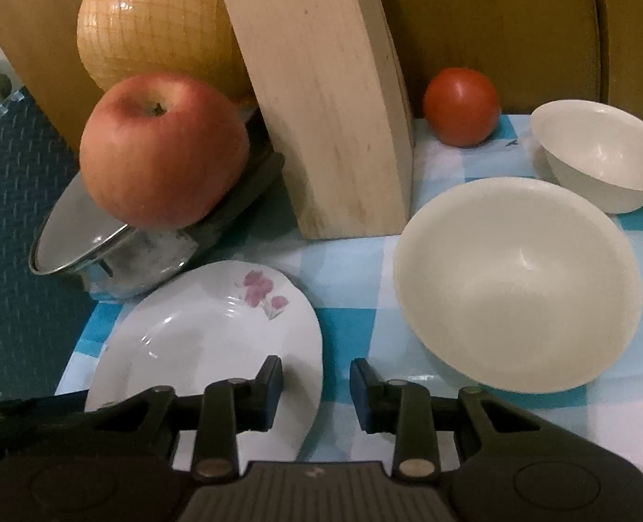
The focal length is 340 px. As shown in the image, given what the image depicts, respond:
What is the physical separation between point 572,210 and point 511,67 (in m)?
0.19

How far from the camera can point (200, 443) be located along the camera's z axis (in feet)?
0.20

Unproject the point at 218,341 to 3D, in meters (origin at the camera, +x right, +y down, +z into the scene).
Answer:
(-0.062, 0.048, 0.198)

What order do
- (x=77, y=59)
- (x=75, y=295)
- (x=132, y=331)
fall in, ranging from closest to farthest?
(x=132, y=331), (x=77, y=59), (x=75, y=295)

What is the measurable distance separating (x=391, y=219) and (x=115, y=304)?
248 millimetres

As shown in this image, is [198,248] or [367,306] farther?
[198,248]

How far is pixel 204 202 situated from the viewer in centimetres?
15.2

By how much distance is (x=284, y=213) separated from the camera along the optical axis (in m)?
0.27

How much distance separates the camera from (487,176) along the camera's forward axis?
22.9 cm

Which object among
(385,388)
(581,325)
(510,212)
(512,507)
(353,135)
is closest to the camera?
(512,507)

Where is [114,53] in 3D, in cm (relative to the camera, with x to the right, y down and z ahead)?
(-13.1, -13.7, 16.3)

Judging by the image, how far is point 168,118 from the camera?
0.12 meters

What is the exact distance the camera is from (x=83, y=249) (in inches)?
10.84

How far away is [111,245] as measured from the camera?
184 mm

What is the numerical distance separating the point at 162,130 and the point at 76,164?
2.048 ft

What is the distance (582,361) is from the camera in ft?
0.33

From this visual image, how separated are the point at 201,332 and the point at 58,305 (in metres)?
0.54

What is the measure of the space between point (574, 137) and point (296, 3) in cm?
21.3

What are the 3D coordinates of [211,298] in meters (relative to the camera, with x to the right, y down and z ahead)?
(-0.073, 0.025, 0.220)

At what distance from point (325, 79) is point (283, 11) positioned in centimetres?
4.6

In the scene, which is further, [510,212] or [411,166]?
[411,166]

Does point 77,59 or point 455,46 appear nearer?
point 455,46

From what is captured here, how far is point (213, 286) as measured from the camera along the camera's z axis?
224mm
